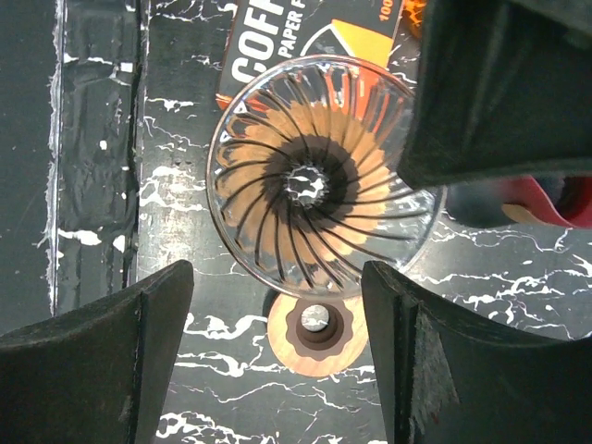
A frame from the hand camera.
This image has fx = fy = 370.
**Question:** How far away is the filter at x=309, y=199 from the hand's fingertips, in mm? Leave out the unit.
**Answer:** 83

